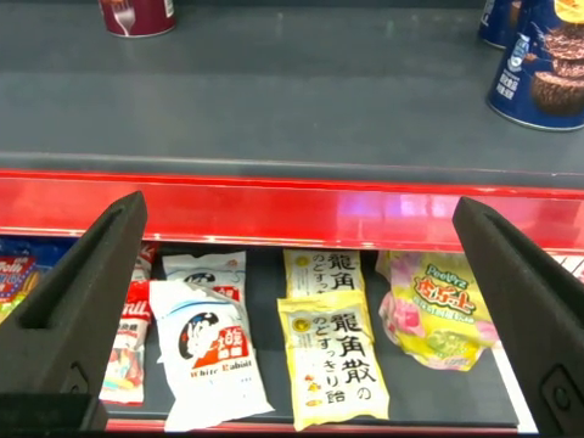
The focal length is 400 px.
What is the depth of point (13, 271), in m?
0.528
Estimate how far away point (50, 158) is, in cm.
19.8
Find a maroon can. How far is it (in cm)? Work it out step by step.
Position in the image: (136, 18)
Endpoints: (104, 18), (174, 18)
Span in the image = 174 − 104 = 70 px
Real span ≈ 5.4 cm
Depth = focal length × real span / span in the image = 400 × 5.4 / 70 = 30.9 cm
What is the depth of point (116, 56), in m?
0.287
